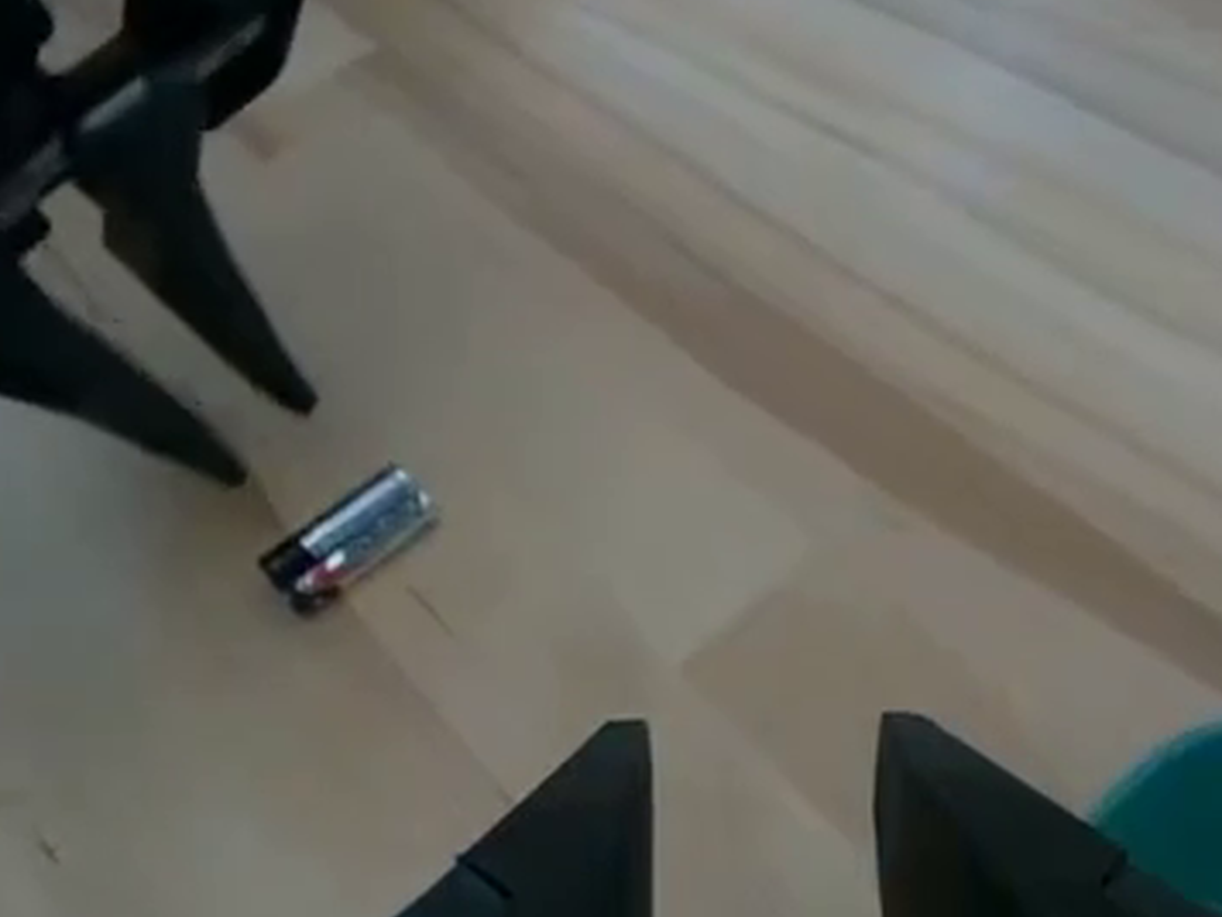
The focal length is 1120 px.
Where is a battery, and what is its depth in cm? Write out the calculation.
Position in the image: (379, 520)
Edges: (280, 590), (423, 489)
Size in pixels = √((423 − 280)² + (590 − 489)²) = 175 px
Physical size ≈ 4.3 cm
Distance from the camera = focal length × physical size / size in pixels = 1120 × 4.3 / 175 = 27.5 cm
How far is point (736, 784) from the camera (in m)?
0.237
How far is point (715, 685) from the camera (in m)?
0.250
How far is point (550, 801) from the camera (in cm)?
8.2
